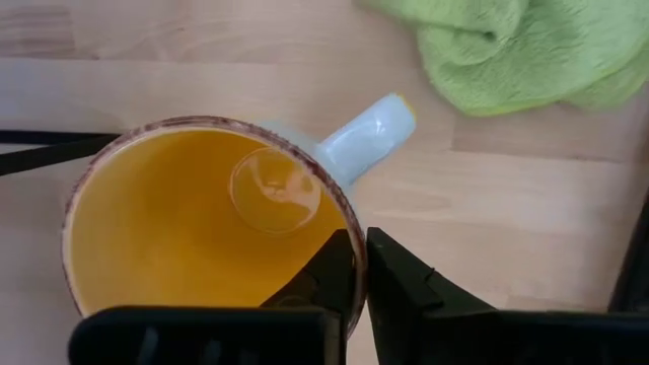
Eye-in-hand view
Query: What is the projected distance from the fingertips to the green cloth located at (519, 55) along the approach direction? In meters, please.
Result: Around 0.073m
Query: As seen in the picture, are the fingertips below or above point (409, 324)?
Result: Above
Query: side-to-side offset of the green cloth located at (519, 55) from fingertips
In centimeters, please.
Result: Right: 8.2cm
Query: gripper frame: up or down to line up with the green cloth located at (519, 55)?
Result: Up
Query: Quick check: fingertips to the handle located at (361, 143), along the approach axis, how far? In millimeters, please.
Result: Around 15mm
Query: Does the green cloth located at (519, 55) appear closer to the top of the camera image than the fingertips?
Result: Yes
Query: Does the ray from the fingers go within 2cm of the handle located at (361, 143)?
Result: No
